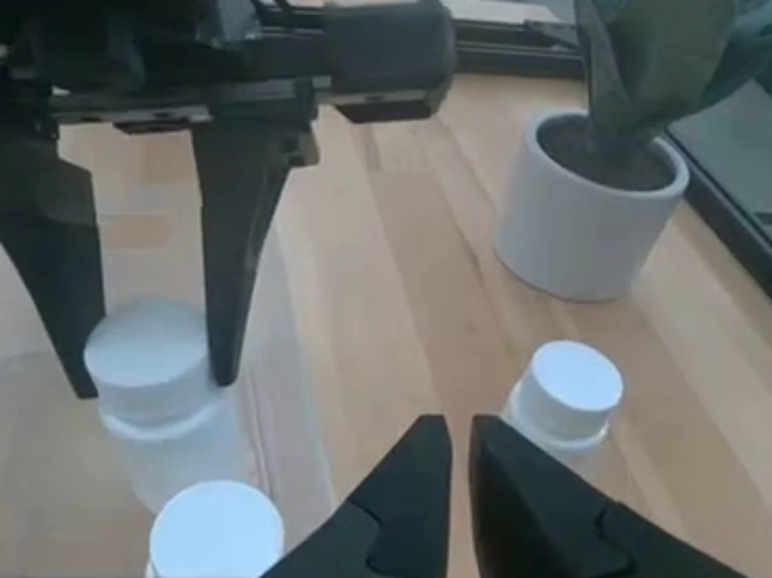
Is it wrong to say the potted plant isn't to the right of the bottle near (169, 412)? Format: JSON -> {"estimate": "yes"}
After swapping the potted plant with the bottle near (169, 412), is the potted plant on the right or left side of the bottle near (169, 412), as seen by the camera? Format: JSON -> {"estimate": "left"}
If you crop this photo from the bottom edge upward, is the potted plant the last of the two to be cut away, compared with the round cap near (571, 387)? Format: JSON -> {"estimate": "yes"}
In a depth map from this camera where larger values mean farther, would the bottle near (169, 412) have a smaller value than the potted plant? Format: JSON -> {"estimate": "yes"}
After turning the picture upside down, would the potted plant end up nearer the bottom edge than the bottle near (169, 412)? Format: JSON -> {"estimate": "yes"}
Which side edge, left or right, would the round cap near (571, 387) leave the frame through if it took the shortest horizontal path out? Format: JSON -> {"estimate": "right"}
